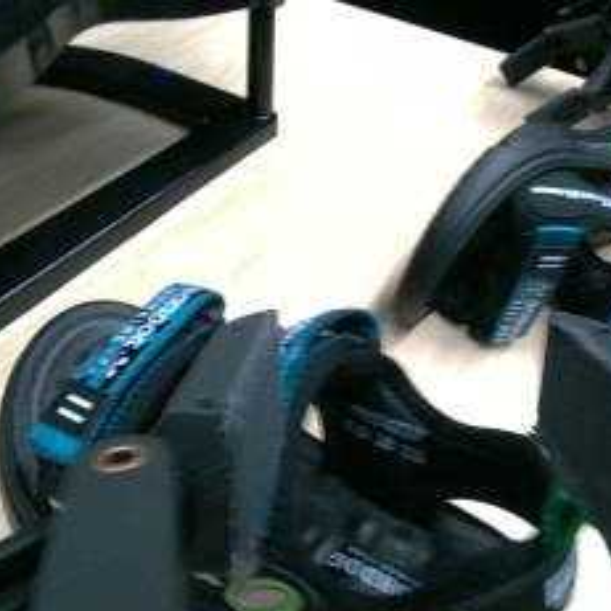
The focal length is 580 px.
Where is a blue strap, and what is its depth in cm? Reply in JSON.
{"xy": [178, 321], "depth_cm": 16.5}
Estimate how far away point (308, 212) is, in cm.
32.4
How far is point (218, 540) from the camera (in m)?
0.07
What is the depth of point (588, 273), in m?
0.29
